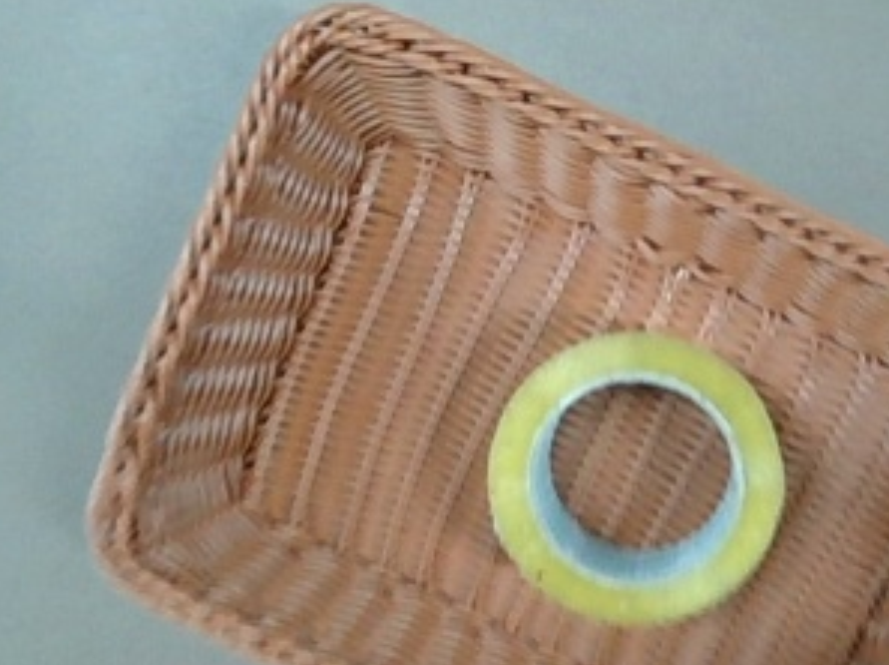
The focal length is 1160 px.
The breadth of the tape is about 11.3 cm.
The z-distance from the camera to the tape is 44.5 cm.
